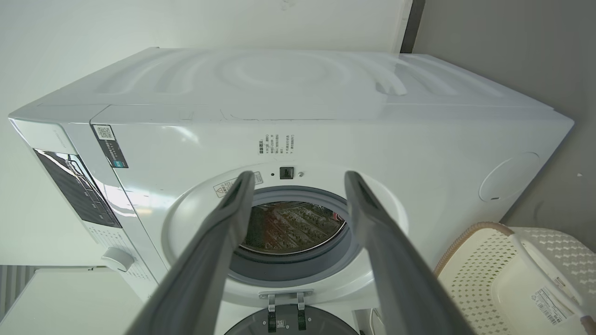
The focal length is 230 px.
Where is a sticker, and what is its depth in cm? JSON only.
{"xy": [102, 129], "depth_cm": 28.0}
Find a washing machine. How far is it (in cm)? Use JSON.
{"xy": [145, 136], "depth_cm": 29.0}
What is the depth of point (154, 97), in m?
0.341
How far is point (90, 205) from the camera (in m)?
0.364
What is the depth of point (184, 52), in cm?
62.7
